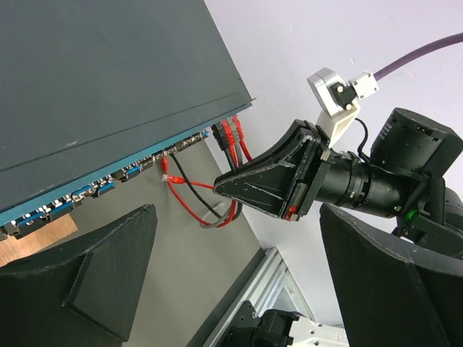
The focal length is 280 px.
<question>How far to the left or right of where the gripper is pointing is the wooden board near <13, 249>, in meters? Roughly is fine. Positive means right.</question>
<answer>-0.28</answer>
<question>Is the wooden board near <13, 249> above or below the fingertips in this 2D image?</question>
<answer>below</answer>
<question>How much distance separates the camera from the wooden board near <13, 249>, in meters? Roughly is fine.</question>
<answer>0.35</answer>
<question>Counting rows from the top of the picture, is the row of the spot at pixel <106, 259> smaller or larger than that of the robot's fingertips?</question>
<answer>larger</answer>
